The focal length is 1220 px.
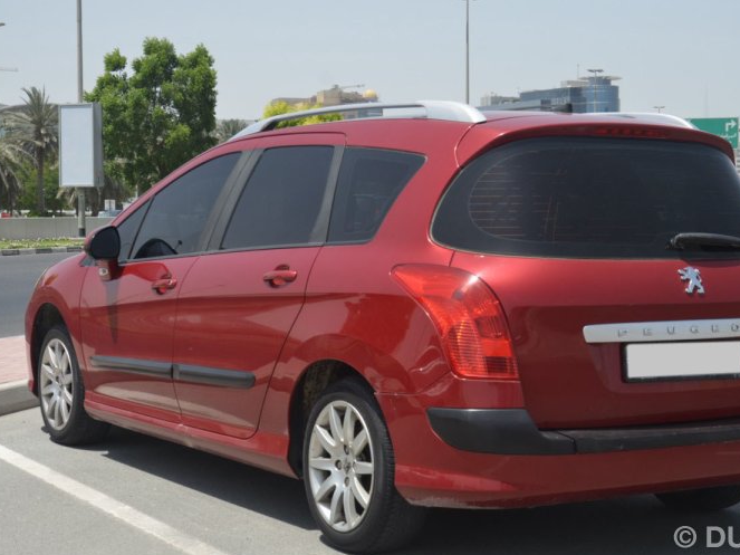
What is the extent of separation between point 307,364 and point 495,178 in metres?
1.05

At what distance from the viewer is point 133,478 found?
6.07 metres

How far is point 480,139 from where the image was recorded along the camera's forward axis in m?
4.48

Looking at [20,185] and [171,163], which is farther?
[20,185]

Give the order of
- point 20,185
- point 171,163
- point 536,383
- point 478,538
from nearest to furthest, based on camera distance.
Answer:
point 536,383 < point 478,538 < point 171,163 < point 20,185

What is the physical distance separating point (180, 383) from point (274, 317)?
2.99 feet

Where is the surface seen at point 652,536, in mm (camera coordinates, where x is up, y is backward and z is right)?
(-1045, -4861, 1138)

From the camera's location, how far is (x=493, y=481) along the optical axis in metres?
4.05

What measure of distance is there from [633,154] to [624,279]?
0.57 meters

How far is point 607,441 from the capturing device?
4083mm

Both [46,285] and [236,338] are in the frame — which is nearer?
[236,338]

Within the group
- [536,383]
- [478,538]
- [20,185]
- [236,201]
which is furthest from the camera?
[20,185]

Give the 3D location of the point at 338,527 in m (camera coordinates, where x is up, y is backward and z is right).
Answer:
(-0.94, -4.60, -0.12)

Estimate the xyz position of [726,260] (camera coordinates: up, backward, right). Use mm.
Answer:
(63, -4488, 1328)

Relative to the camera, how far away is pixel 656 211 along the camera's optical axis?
446 cm

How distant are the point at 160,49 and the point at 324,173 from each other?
58935 millimetres

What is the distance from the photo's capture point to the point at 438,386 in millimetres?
4105

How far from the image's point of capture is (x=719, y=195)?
466 cm

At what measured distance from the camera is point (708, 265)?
4.43 m

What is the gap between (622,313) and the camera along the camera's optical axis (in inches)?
165

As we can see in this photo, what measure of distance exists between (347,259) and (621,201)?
1.06 meters

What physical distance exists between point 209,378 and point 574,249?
193 centimetres

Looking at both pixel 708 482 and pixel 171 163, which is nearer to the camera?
pixel 708 482
